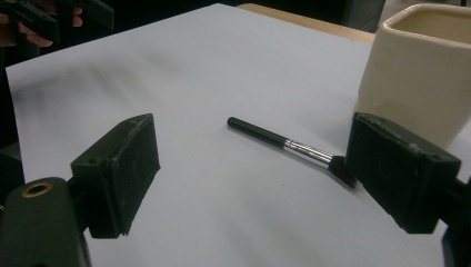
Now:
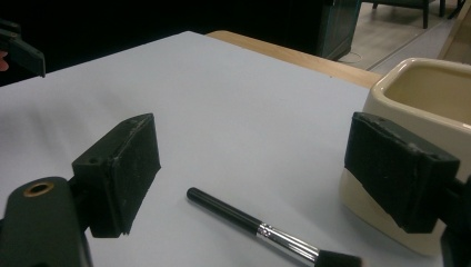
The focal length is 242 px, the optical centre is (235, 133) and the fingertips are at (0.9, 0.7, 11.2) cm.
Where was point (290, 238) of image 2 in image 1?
[310, 148]
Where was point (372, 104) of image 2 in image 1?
[380, 34]
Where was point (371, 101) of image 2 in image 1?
[379, 33]
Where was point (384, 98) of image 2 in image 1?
[392, 29]
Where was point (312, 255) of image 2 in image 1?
[327, 159]
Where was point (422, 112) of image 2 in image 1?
[427, 37]
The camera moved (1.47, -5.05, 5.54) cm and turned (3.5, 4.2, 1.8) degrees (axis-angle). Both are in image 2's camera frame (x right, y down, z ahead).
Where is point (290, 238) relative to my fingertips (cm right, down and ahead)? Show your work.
Same point in image 1: (310, 148)
Lens distortion: small
Without the rotation = (310, 148) rotated by (-3.5, -4.2, -1.8) degrees = (292, 160)
Shift in y = 160 - 238 = -78 px
Pixels from centre = 160 - 133 = 27 px
Depth = (focal length × move down - pixels from centre × move ahead) / shift = (242 × (-5.05) - 27 × 5.54) / (-78) = (-1222.1 - 149.58) / (-78) = -1371.68 / (-78) = 17.6 cm
Right of the camera = (x - centre x) × depth / focal length = (290 - 235) × 17.6 / 242 = 4.0 cm
Down from the camera = (y - centre y) × depth / focal length = (238 - 133) × 17.6 / 242 = 7.6 cm
From the fingertips = (right, down, depth) - fingertips = (4.0, 7.6, 17.6) - (0.9, 0.7, 11.2) = (3.1, 6.9, 6.4) cm
Would closing now pinch that exact spot? no
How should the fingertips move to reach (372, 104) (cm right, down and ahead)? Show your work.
Same point in image 1: (380, 34)
Lens distortion: small
Without the rotation = (380, 34) rotated by (-3.5, -4.2, -1.8) degrees = (351, 50)
Shift in y = 50 - 104 = -54 px
Pixels from centre = 50 - 133 = -83 px
Depth = (focal length × move down - pixels from centre × move ahead) / shift = (242 × (-5.05) - (-83) × 5.54) / (-54) = (-1222.1 - (-459.82)) / (-54) = -762.28 / (-54) = 14.1 cm
Right of the camera = (x - centre x) × depth / focal length = (372 - 235) × 14.1 / 242 = 8.0 cm
Down from the camera = (y - centre y) × depth / focal length = (104 - 133) × 14.1 / 242 = -1.7 cm
From the fingertips = (right, down, depth) - fingertips = (8.0, -1.7, 14.1) - (0.9, 0.7, 11.2) = (7.1, -2.4, 2.9) cm
Would closing now pinch that exact spot? no
